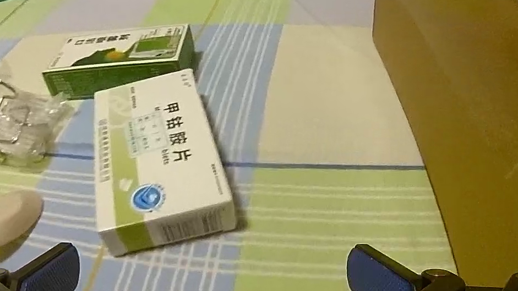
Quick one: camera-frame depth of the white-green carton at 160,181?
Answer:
The camera is 8.6 inches from the white-green carton at 160,181.
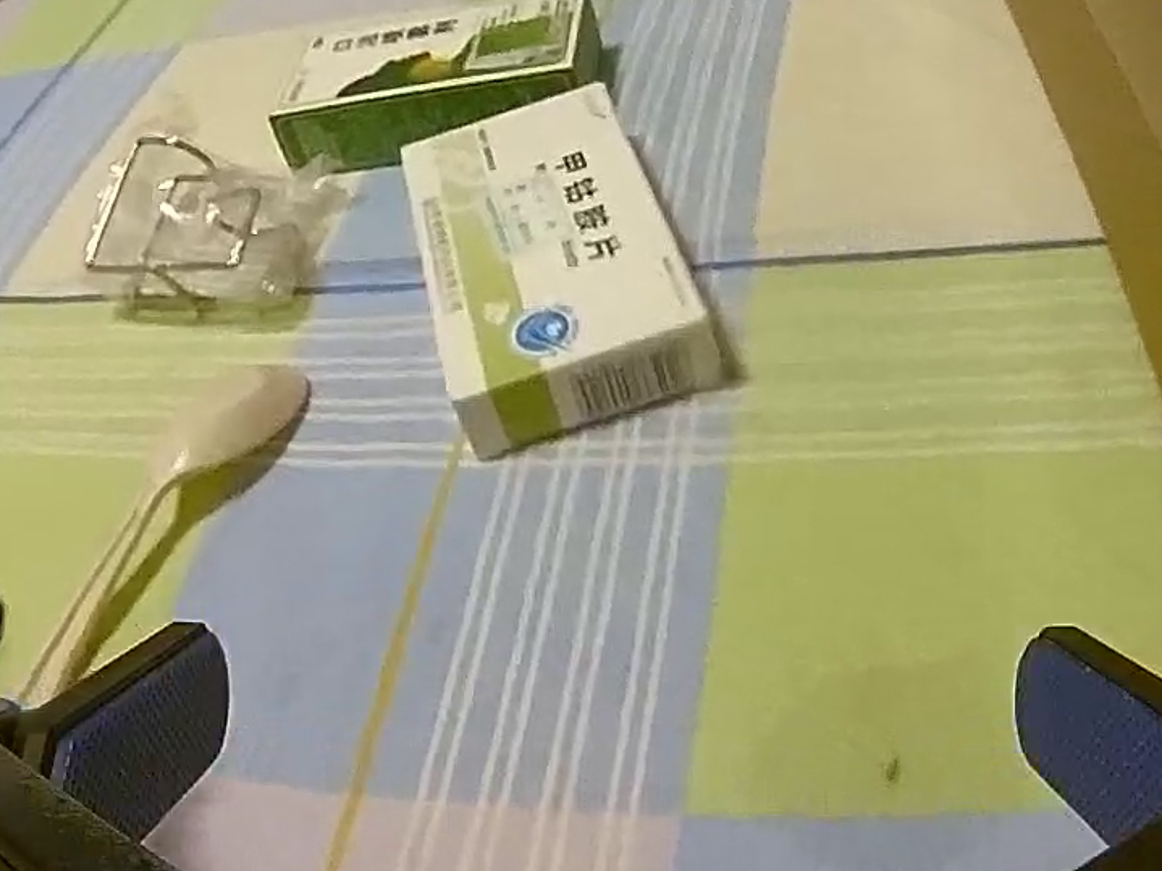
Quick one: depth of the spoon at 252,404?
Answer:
The camera is 13.7 inches from the spoon at 252,404.
